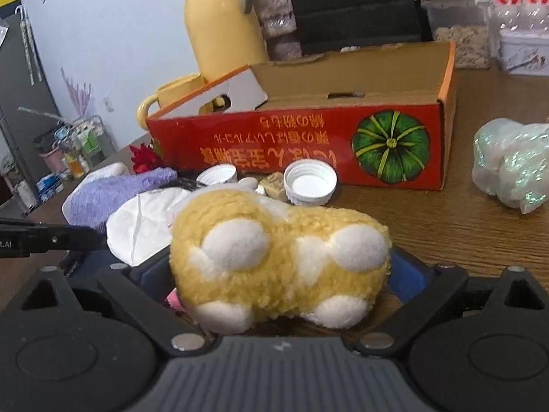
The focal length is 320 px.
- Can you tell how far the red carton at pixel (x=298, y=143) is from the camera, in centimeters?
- 26.3 cm
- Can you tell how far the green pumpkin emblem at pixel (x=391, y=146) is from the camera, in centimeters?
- 22.2 cm
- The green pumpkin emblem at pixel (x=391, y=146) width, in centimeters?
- 5.8 cm
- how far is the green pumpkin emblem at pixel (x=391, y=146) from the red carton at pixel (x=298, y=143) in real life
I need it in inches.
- 3.0 in
